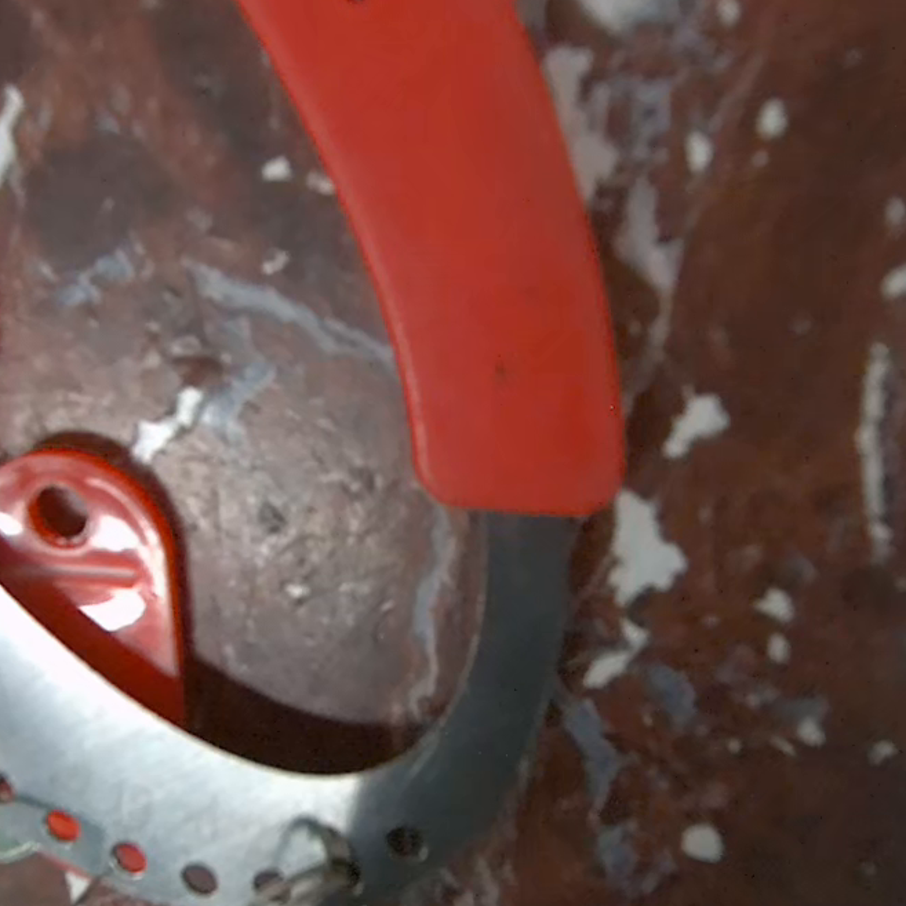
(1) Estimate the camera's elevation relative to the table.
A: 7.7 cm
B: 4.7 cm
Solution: A
